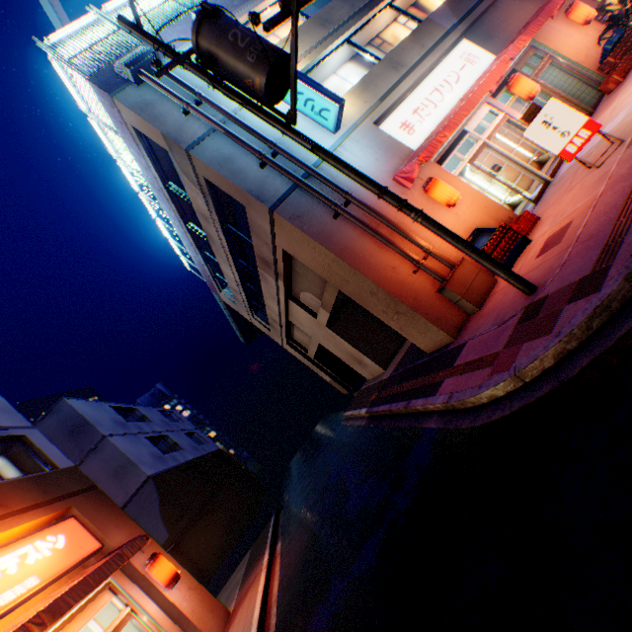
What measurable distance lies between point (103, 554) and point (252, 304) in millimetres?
13422

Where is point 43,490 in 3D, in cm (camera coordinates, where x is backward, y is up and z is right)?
(-843, -465, -726)

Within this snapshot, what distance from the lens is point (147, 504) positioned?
14680 millimetres

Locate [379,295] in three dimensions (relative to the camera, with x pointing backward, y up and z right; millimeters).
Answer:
(-8289, 531, 1671)

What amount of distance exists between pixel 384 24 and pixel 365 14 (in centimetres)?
180

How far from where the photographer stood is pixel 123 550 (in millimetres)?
7617

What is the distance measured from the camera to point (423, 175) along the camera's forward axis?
30.2ft

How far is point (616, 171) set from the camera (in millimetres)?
5680

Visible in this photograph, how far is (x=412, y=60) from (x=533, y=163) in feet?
19.8

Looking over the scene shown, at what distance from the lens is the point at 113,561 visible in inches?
280

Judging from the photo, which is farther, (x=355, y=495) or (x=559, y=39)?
(x=559, y=39)

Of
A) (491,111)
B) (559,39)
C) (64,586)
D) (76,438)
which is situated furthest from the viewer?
(76,438)

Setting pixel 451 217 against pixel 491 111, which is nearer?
pixel 451 217

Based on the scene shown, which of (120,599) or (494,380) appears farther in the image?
(120,599)

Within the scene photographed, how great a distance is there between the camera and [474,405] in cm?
500

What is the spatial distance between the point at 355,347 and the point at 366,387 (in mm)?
2535

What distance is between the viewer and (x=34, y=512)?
759cm

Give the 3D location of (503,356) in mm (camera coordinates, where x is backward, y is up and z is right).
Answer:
(-4809, -624, 2848)

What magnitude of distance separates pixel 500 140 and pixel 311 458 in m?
17.4

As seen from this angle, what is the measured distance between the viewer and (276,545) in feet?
36.3

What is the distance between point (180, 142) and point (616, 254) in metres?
9.91

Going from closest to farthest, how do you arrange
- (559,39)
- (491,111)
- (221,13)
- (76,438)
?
(221,13) → (491,111) → (559,39) → (76,438)

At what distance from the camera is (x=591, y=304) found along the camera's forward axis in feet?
12.2
